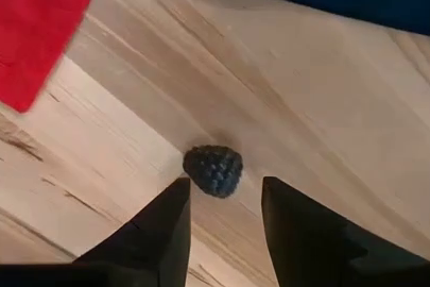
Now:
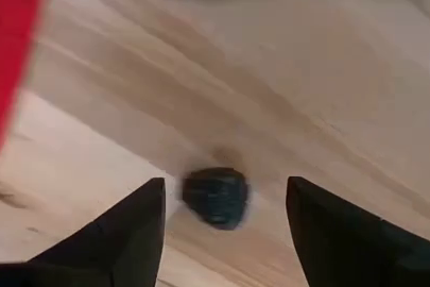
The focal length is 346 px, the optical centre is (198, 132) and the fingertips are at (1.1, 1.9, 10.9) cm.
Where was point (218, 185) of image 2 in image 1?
[216, 159]
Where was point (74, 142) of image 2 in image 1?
[98, 108]
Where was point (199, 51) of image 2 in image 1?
[216, 46]
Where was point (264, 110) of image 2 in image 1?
[262, 103]
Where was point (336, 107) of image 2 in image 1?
[319, 111]
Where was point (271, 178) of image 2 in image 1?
[258, 161]
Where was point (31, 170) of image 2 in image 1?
[55, 127]
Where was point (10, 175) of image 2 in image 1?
[35, 129]
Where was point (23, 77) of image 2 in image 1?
[68, 45]
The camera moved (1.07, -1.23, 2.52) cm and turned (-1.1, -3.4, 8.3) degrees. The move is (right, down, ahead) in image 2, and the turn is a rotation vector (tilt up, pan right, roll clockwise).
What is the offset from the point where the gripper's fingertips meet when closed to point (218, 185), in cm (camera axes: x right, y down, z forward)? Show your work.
In image 1: (216, 159)
Lens distortion: small
Without the rotation = (216, 159) rotated by (1.1, 3.4, -8.3) degrees = (240, 148)
Parallax in y = 148 − 185 = -37 px
Pixels from centre = 148 − 132 = 16 px
Depth = (focal length × move down − pixels from centre × move ahead) / parallax = (346 × (-1.23) − 16 × 2.52) / (-37) = (-425.58 − 40.32) / (-37) = -465.9 / (-37) = 12.6 cm
Right of the camera = (x − centre x) × depth / focal length = (218 − 198) × 12.6 / 346 = 0.7 cm
Down from the camera = (y − centre y) × depth / focal length = (185 − 132) × 12.6 / 346 = 1.9 cm
Offset = (right, down, depth) − fingertips = (0.7, 1.9, 12.6) − (1.1, 1.9, 10.9) = (-0.4, 0.0, 1.7) cm
Between the fingers? no
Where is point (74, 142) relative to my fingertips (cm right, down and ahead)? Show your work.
In image 1: (98, 108)
Lens distortion: small
Without the rotation = (98, 108) rotated by (1.1, 3.4, -8.3) degrees = (117, 115)
Parallax in x = 117 − 74 = 43 px
Pixels from centre = 117 − 198 = -81 px
Depth = (focal length × move right − pixels from centre × move ahead) / parallax = (346 × 1.07 − (-81) × 2.52) / 43 = (370.22 − (-204.12)) / 43 = 574.34 / 43 = 13.4 cm
Right of the camera = (x − centre x) × depth / focal length = (74 − 198) × 13.4 / 346 = -4.8 cm
Down from the camera = (y − centre y) × depth / focal length = (142 − 132) × 13.4 / 346 = 0.4 cm
Offset = (right, down, depth) − fingertips = (-4.8, 0.4, 13.4) − (1.1, 1.9, 10.9) = (-5.9, -1.5, 2.5) cm
Between the fingers? no
